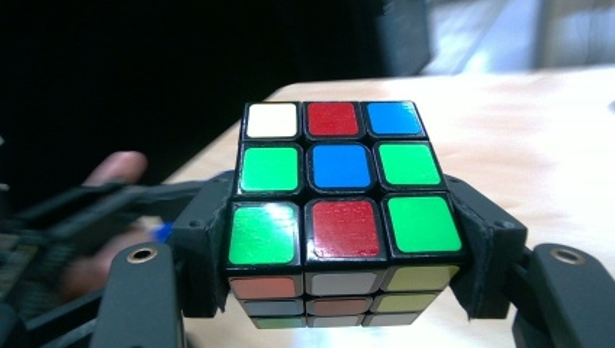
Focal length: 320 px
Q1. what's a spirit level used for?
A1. it's used to check whether a surface is perfectly horizontal or vertical.

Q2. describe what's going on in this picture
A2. a scrambled puzzle cube with coloured squares is held between black gripper fingers. below and behind it is a pale, blurry surface, and the upper left is very dark. part of a hand shows, out of focus, on the left.

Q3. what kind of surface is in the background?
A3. it's a pale, light tan surface that looks like a tabletop, though it's blurry.

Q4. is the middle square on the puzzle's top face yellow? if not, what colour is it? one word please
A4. blue

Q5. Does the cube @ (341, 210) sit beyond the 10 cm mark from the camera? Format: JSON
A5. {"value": false}

